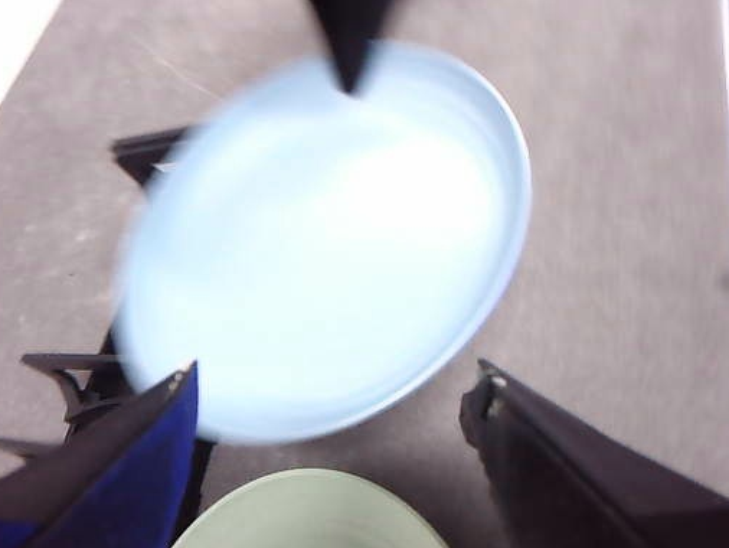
Lining the jaws up with the green plate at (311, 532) requires a translation of 1.3 cm left and 18.8 cm down.
The approach depth from the fingertips to the green plate is about 15.7 cm.
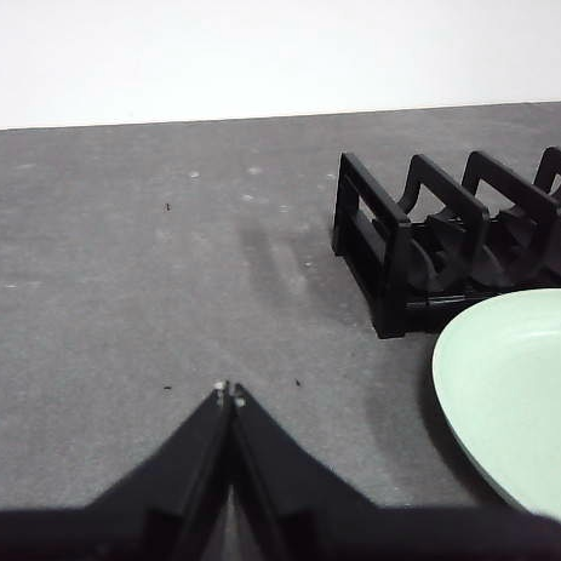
The approach depth from the fingertips to the green plate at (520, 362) is about 17.0 cm.
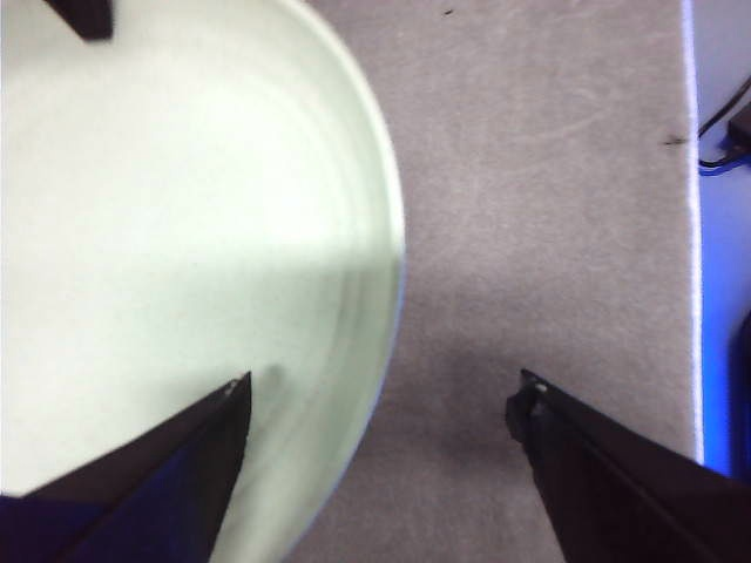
The approach depth from the fingertips to the plate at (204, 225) is about 5.8 cm.
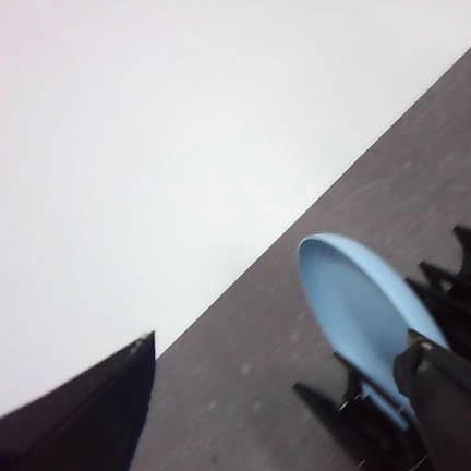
The approach depth from the fingertips to the blue plate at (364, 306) is about 30.2 cm.
